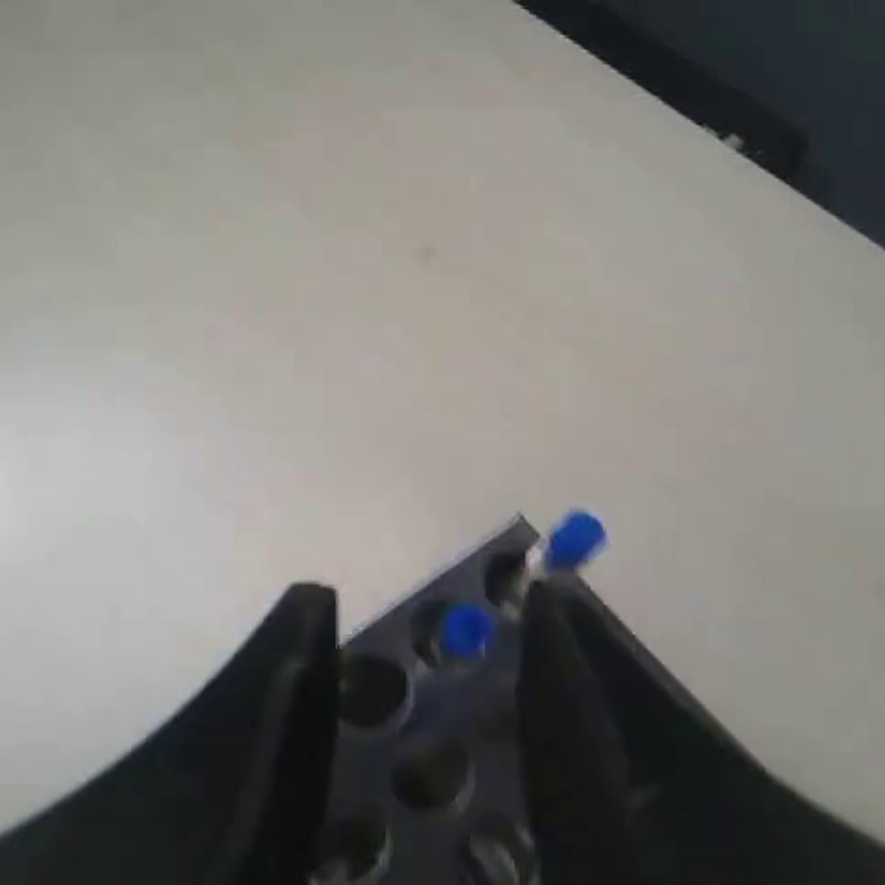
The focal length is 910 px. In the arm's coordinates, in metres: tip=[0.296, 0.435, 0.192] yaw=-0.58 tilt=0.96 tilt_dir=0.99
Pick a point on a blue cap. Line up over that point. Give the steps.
Blue cap: pixel (574, 542)
Where the gripper would land: (420, 827)
Offset right in the image ~ 0.038 m
Offset up in the image ~ 0.062 m
Image right, in the arm's axes = (cos(yaw), sin(yaw)) = (cos(-0.58), sin(-0.58)) = (0.836, -0.548)
Image up, in the arm's axes = (-sin(yaw), cos(yaw)) = (0.548, 0.836)
Move = offset right * image right + offset up * image up = 0.038 * (0.836, -0.548) + 0.062 * (0.548, 0.836) = (0.066, 0.031) m
New position = tip + move = (0.296, 0.435) + (0.066, 0.031) = (0.362, 0.466) m
Distance to move = sqrt(0.066**2 + 0.031**2) = 0.073 m
Already lined up (within 0.02 m)? 0.073 >= 0.02, so no
